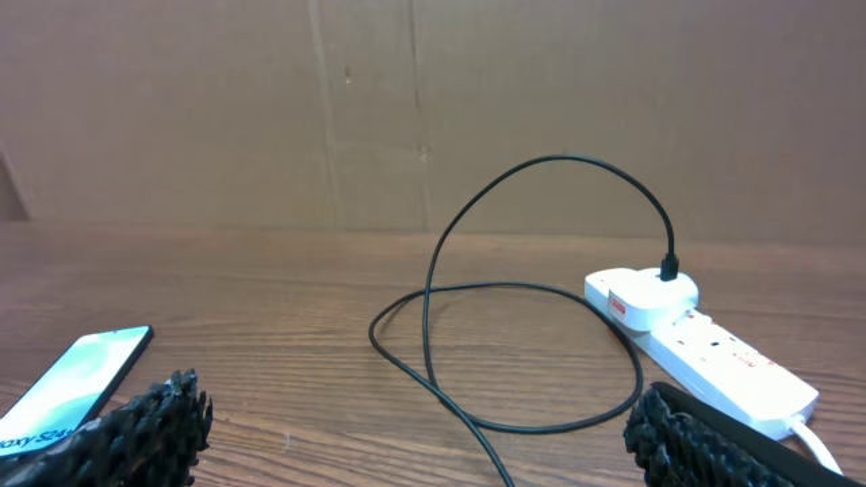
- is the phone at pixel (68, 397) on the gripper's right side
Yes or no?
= No.
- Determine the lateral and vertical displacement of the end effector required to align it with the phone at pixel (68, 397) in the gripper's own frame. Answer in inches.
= left by 12, then down by 8
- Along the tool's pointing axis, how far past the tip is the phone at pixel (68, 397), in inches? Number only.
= 8
